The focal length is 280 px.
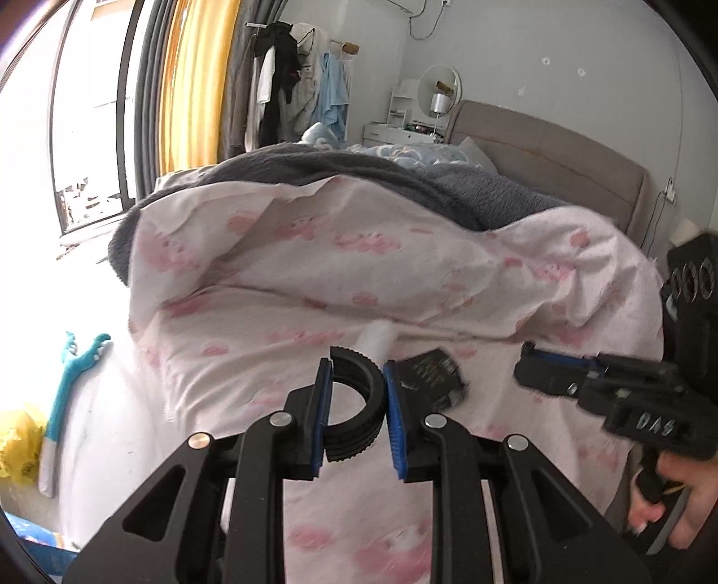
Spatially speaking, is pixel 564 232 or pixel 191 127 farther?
pixel 191 127

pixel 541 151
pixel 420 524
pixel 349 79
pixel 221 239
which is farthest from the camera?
pixel 349 79

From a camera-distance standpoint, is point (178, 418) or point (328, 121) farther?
point (328, 121)

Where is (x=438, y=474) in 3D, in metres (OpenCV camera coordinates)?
(0.023, 0.050, 0.064)

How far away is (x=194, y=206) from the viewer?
0.762 ft

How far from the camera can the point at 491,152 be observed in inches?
62.96

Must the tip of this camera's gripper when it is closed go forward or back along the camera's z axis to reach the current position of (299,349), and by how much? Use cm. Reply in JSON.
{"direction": "forward", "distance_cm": 12.2}

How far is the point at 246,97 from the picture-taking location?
127.0 cm

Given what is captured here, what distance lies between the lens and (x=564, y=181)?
126.6cm

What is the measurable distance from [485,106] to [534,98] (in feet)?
1.372

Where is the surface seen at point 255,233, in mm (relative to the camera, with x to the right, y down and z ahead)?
(-116, -73, 295)

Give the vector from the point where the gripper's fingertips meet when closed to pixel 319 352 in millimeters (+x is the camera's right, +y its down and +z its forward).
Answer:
(-35, 17, 125)

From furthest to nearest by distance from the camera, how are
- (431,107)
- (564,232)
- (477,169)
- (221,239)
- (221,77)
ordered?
(431,107), (221,77), (477,169), (564,232), (221,239)

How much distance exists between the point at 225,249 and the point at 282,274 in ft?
0.233

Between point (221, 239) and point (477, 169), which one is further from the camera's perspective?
point (477, 169)

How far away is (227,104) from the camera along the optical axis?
132.7 centimetres

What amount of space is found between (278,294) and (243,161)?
0.556 feet

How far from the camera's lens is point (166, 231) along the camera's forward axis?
0.760 ft

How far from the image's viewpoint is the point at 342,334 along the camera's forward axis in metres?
0.275

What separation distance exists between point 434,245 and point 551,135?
6.210 ft

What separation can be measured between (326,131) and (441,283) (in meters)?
0.572

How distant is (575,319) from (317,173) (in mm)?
409

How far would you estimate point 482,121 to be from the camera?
1.621m

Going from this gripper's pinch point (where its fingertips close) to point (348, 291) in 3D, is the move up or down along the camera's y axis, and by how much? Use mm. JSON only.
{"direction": "up", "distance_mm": 42}

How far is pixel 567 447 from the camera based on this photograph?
169mm

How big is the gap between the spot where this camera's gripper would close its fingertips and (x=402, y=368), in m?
0.116

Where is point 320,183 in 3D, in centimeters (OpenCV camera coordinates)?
(-4.5, -13.9, 31.6)
